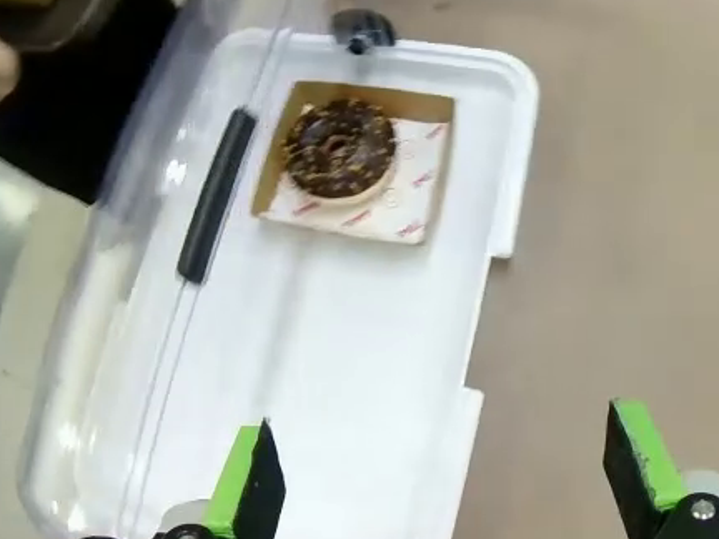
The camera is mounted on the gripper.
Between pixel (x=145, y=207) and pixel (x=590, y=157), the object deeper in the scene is pixel (x=590, y=157).
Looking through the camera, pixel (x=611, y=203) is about 44cm away.
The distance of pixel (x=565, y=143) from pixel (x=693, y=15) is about 21cm.
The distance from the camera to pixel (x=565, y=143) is 47cm.
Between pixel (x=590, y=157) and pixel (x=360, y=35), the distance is 21cm.
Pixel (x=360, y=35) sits 47cm from the camera.
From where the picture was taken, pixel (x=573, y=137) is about 47cm away.
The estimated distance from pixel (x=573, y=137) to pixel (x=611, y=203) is 7cm.
